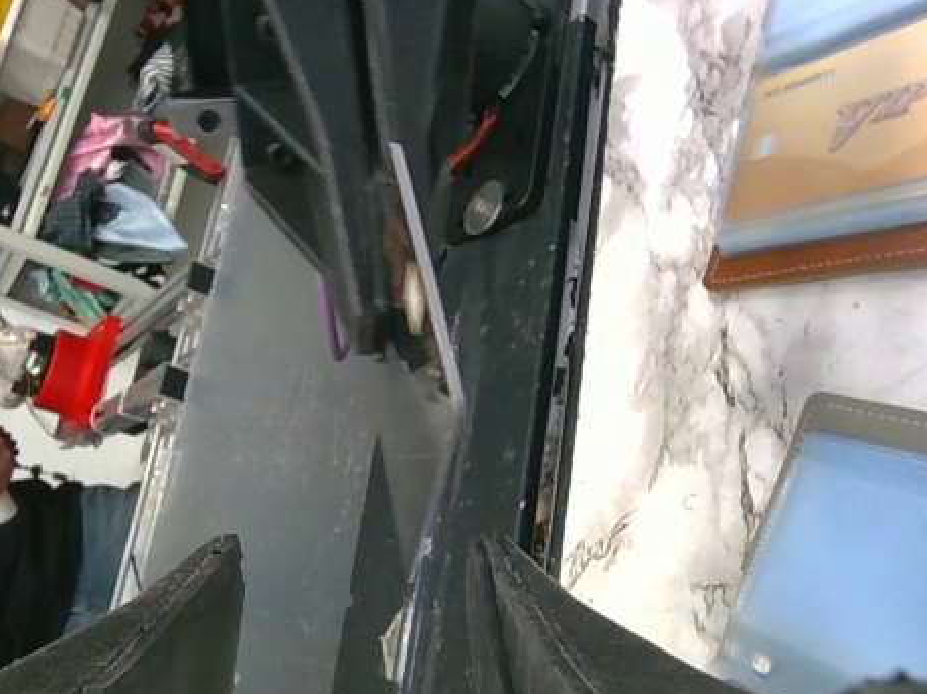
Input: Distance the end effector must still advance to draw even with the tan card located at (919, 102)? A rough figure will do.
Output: Around 14 centimetres to go.
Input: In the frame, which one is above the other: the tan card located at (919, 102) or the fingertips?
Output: In the frame, the tan card located at (919, 102) is above the fingertips.
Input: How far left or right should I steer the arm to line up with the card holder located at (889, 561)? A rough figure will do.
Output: About 13 centimetres right, I think.
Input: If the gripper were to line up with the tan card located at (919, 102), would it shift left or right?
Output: Hmm, right.
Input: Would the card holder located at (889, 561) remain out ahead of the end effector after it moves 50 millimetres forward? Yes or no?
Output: no
